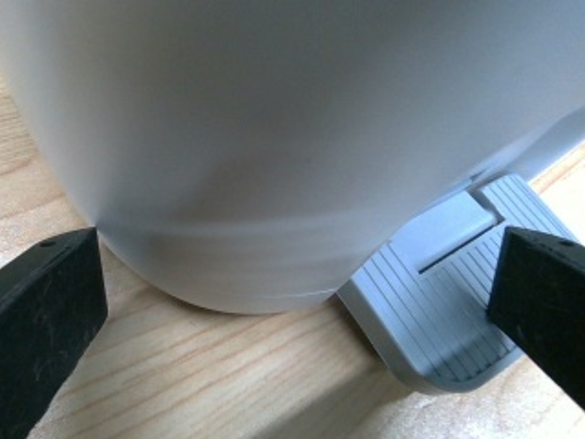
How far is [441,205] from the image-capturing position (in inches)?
4.05

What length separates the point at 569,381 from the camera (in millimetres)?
74

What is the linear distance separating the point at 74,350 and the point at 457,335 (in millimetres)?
79

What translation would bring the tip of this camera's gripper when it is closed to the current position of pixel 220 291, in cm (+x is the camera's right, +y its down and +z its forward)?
(-1.5, 0.9, -2.8)

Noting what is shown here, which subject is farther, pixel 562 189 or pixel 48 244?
pixel 562 189

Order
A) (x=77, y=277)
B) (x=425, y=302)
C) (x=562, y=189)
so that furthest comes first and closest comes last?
(x=562, y=189)
(x=425, y=302)
(x=77, y=277)

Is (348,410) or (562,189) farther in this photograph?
(562,189)

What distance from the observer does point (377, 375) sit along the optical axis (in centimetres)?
10.8

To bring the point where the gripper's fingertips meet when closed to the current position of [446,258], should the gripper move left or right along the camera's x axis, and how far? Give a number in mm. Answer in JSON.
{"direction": "right", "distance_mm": 37}

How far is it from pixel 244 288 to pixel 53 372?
0.036 metres

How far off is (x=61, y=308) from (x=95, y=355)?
0.032 meters

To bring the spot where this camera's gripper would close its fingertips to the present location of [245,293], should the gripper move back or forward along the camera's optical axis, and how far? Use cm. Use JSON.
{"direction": "back", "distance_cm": 2.8}

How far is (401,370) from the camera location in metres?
0.088

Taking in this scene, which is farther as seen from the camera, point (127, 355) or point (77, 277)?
point (127, 355)

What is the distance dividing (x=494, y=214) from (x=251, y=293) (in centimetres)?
6.5

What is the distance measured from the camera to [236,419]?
0.093 metres

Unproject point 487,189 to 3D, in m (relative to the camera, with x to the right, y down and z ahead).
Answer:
(0.049, -0.008, 0.106)

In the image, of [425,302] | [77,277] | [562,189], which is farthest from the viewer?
[562,189]

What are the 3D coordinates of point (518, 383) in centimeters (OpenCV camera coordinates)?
(6.3, 4.6, 11.7)

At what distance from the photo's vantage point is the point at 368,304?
0.293ft

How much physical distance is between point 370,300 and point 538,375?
0.063 metres

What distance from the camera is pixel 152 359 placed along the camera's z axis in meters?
0.094

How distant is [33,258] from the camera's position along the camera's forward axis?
0.065 m

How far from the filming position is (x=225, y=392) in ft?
0.311

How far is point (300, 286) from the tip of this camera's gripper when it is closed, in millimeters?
34

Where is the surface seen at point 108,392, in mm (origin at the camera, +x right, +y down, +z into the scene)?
(-43, 40, 88)
